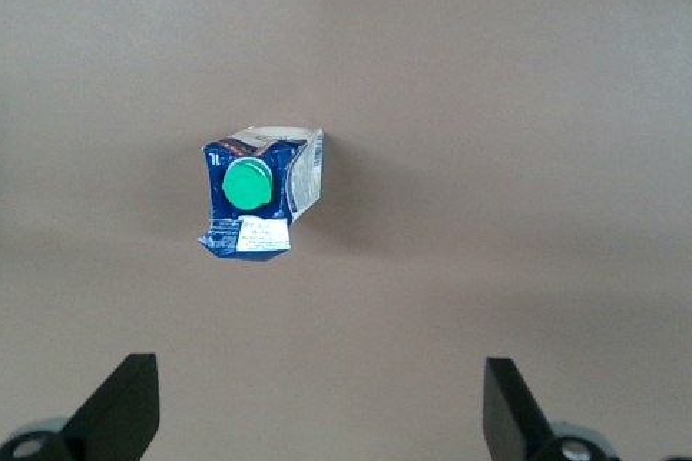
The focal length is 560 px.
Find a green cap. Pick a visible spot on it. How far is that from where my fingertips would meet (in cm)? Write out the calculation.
Where the fingertips would meet: pixel (326, 371), depth ~ 16.4 cm
Green cap: pixel (250, 178), depth ~ 36.3 cm
Ahead = object depth - fingertip depth = 36.3 - 16.4 = 19.9 cm
Right of the fingertips ~ -6.3 cm
Down from the fingertips ~ -5.4 cm
Straight-line distance = sqrt(ahead**2 + right**2 + down**2) = sqrt(19.9**2 + (-6.3)**2 + (-5.4)**2) = 21.6 cm
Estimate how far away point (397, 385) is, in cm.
59.4
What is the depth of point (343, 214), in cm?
56.8
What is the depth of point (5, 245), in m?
0.581
